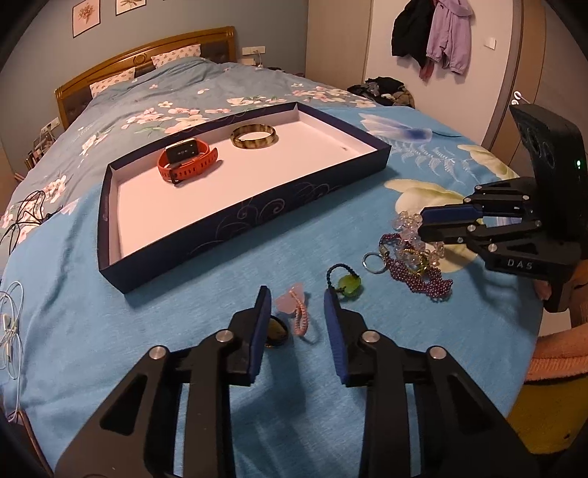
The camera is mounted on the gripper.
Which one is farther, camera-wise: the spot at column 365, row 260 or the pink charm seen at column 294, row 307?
the spot at column 365, row 260
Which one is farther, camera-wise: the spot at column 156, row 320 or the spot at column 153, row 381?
the spot at column 156, row 320
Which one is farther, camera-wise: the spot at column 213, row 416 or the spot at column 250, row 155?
the spot at column 250, row 155
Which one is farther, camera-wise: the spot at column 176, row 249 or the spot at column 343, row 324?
the spot at column 176, row 249
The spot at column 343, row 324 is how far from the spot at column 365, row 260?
roughly 0.084 metres
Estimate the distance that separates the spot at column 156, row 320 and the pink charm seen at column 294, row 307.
roughly 0.095 metres
